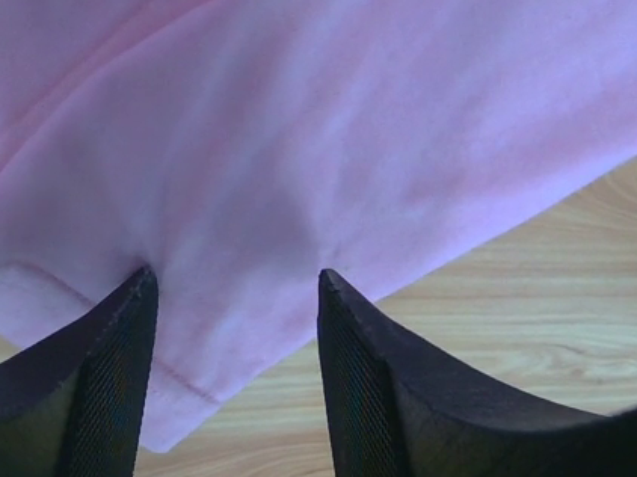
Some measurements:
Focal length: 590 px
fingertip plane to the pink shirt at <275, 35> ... 1.9 centimeters.
